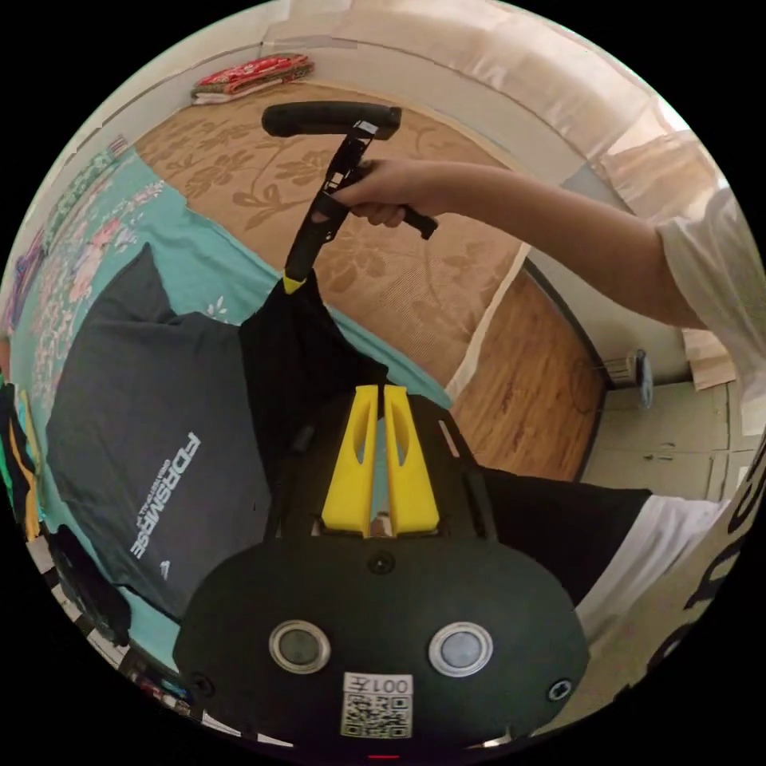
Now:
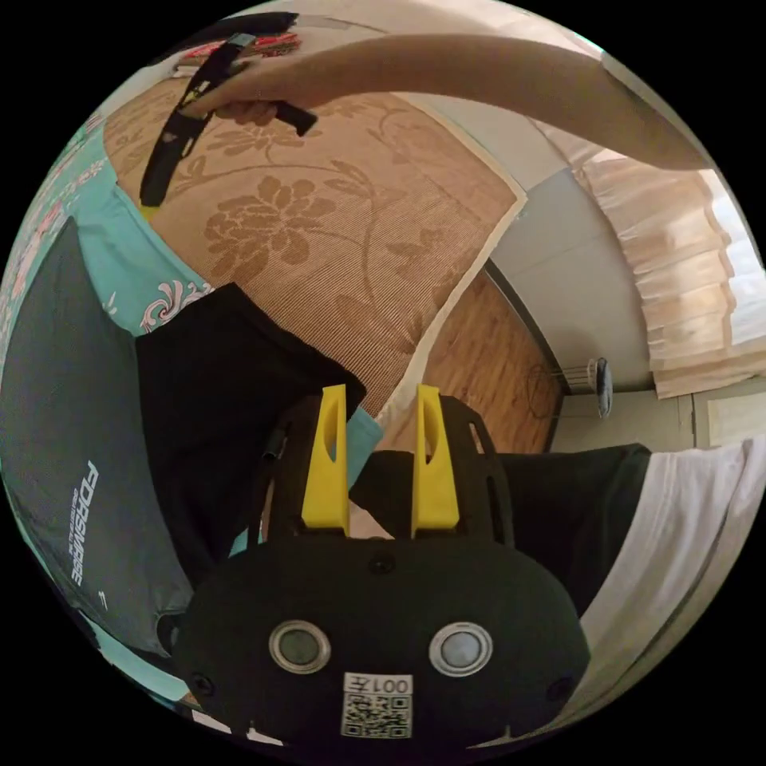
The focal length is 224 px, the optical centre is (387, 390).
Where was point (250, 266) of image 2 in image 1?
[344, 279]
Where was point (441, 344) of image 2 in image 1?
[486, 341]
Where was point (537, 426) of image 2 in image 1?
[581, 421]
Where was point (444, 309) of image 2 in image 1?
[490, 308]
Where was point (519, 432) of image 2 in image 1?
[564, 427]
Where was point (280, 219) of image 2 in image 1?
[358, 242]
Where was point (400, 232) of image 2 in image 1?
[451, 248]
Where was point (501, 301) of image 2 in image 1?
[541, 297]
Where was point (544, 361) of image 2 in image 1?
[586, 355]
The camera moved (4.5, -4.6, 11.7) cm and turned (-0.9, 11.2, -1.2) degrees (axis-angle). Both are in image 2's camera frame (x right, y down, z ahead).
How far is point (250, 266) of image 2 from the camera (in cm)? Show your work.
Same point in image 1: (344, 279)
Lens distortion: too large to triangulate
Estimated depth ≈ 27.1 cm
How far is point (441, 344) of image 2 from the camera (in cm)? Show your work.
Same point in image 1: (486, 341)
Lens distortion: too large to triangulate
Estimated depth ≈ 132.1 cm
